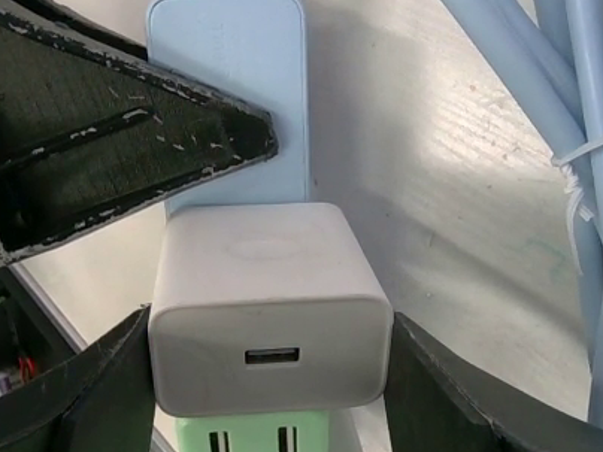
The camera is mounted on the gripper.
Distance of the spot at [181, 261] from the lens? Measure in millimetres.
141 mm.
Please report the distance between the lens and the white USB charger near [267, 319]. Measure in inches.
5.0 in.
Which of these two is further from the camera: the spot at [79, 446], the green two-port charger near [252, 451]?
The green two-port charger near [252, 451].
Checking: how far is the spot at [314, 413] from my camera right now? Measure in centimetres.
14.3 cm.
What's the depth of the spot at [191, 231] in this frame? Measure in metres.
0.156 m.
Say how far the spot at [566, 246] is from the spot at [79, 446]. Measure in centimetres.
13.8 cm.
